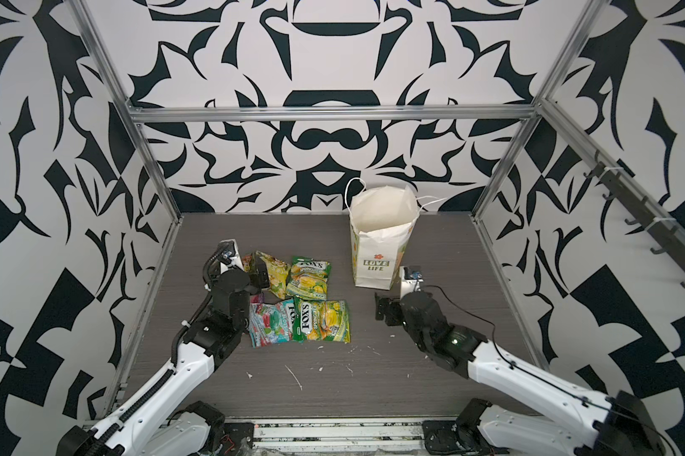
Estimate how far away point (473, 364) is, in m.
0.543
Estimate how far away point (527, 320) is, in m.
0.998
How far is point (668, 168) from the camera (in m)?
0.610
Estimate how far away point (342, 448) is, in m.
0.743
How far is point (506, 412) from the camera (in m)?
0.620
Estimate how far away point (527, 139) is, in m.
0.998
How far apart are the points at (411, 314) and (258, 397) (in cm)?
46.9
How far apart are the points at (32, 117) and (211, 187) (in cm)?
57.9
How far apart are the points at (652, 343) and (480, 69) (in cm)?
75.1
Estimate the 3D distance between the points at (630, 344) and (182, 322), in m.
0.923
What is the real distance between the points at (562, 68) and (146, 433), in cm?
122.5
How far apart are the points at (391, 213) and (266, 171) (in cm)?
46.2
